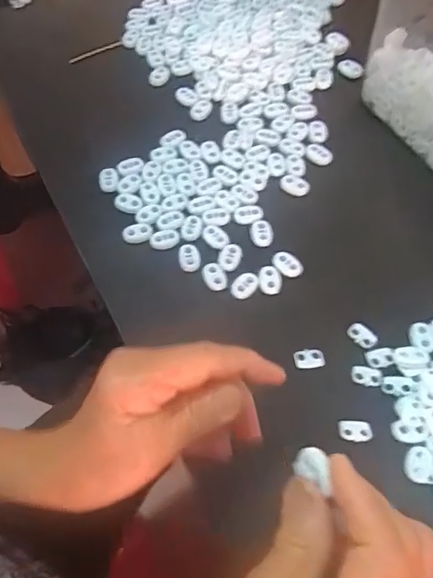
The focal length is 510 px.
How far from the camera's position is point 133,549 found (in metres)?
0.800

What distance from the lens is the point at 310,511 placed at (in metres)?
0.222

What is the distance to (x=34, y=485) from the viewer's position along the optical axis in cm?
25.4

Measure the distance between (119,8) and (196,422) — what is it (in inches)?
17.32

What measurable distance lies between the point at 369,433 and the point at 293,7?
42.3 centimetres

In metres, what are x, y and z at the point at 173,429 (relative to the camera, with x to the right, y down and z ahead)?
(-0.022, 0.069, 0.246)

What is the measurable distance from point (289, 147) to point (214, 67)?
111mm

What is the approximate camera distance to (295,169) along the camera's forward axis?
44.0cm

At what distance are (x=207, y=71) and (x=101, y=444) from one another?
1.219 feet

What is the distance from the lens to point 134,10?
1.695ft

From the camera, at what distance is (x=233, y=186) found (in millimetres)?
424

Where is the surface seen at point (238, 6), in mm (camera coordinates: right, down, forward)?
(18, -284, 535)

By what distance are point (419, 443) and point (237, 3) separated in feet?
1.471

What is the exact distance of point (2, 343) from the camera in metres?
1.124

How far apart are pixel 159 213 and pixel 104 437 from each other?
214mm

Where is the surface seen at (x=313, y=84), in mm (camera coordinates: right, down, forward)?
(84, -187, 494)

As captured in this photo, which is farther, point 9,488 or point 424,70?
point 424,70

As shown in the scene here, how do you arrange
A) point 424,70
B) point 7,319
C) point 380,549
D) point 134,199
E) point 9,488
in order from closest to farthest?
point 380,549 < point 9,488 < point 134,199 < point 424,70 < point 7,319

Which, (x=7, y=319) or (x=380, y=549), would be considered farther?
(x=7, y=319)

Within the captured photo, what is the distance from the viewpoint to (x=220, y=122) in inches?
18.20

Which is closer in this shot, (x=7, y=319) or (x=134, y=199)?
(x=134, y=199)

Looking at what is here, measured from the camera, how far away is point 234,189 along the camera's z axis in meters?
0.423

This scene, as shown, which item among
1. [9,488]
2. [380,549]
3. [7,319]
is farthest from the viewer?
[7,319]
